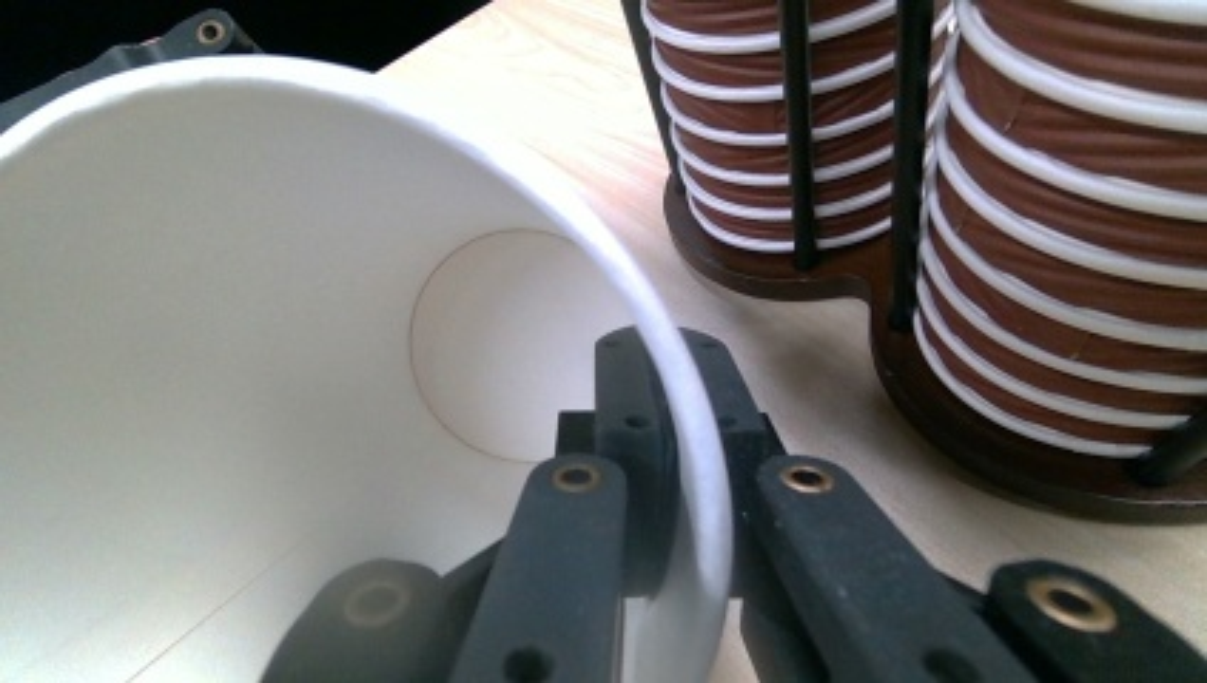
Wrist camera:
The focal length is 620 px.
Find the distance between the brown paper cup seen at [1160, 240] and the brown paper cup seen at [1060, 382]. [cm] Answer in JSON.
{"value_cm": 4.3}

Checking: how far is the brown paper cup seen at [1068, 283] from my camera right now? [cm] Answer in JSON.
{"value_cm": 11.4}

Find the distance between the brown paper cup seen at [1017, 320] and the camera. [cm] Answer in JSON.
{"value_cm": 12.8}

